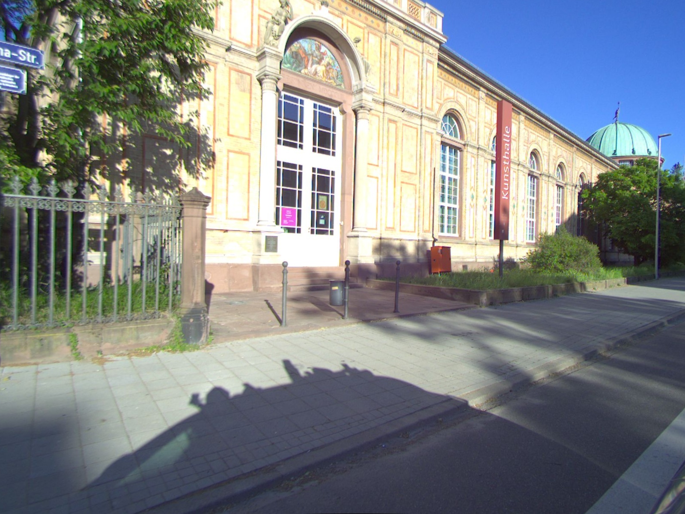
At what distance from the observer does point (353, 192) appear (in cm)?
1442

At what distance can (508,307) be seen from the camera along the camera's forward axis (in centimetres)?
1022

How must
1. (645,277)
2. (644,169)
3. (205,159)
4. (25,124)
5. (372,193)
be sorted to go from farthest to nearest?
(644,169), (645,277), (372,193), (205,159), (25,124)

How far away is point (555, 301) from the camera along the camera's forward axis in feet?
38.1

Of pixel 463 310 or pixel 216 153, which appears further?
pixel 216 153

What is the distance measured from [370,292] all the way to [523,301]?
13.9 ft

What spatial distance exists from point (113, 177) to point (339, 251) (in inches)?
278

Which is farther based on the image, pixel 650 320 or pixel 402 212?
pixel 402 212

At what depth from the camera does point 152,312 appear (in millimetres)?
5761

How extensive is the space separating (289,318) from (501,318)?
175 inches

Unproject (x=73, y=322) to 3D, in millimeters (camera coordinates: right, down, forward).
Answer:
(-3239, 755, 5267)

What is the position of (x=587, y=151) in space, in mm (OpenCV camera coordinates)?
(19755, -8190, 33508)

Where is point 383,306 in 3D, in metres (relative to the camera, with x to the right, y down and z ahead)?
(0.92, 1.06, 9.36)

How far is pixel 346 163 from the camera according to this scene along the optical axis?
46.6ft

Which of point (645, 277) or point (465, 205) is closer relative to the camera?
point (465, 205)

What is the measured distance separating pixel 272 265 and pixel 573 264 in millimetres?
14161

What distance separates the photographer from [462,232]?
20.7 m

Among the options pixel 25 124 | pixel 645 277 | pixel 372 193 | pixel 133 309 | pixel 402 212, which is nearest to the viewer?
pixel 133 309

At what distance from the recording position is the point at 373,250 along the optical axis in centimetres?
1511

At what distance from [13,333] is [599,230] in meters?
42.6

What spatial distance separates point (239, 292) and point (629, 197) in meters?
30.0

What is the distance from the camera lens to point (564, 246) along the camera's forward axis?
18.6 meters

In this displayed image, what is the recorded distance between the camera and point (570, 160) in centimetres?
3066
